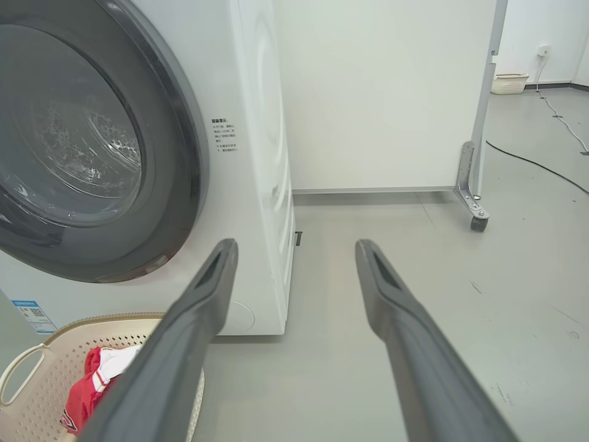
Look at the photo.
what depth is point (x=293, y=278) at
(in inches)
30.7 in
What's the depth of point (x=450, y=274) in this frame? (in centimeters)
75.9 cm
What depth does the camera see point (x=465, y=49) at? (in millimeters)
781 mm
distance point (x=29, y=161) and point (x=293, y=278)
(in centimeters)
58.4 cm
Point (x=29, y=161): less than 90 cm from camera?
yep
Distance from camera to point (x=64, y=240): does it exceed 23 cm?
yep
